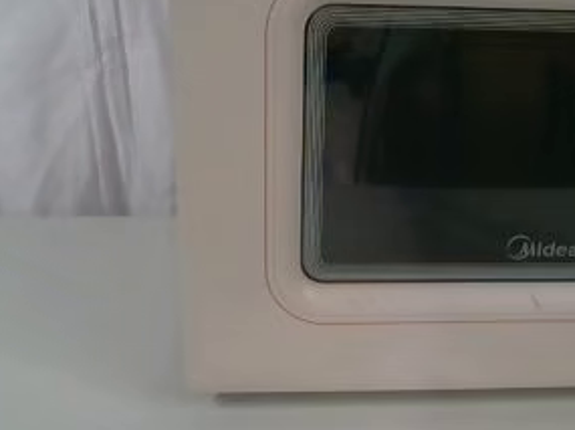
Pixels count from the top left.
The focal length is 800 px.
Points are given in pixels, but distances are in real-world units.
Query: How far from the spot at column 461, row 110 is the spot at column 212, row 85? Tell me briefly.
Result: About 10.7 centimeters, straight-line.
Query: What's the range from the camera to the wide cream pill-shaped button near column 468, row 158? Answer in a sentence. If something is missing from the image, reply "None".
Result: None
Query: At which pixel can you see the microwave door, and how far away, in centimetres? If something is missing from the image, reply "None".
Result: column 557, row 144, 35.3 centimeters
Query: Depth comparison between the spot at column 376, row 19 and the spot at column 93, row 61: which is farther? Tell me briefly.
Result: Looks like the spot at column 93, row 61.
